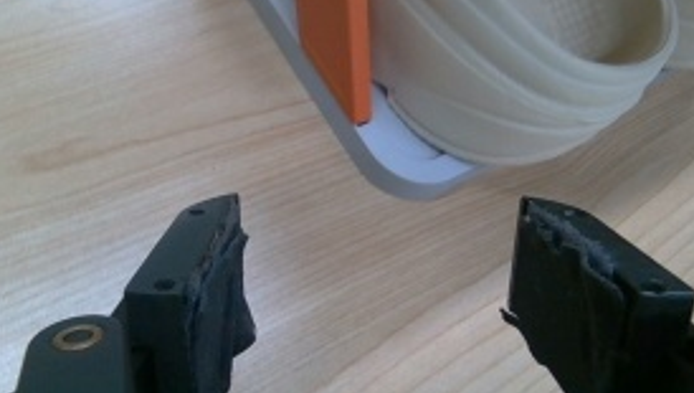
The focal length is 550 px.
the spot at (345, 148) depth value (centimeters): 19.8
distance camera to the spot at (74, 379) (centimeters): 5.9
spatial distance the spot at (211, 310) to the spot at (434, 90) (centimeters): 12.2
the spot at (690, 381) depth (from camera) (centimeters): 7.0
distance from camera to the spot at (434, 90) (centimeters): 18.0
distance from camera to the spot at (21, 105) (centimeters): 17.0
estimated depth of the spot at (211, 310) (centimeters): 7.9
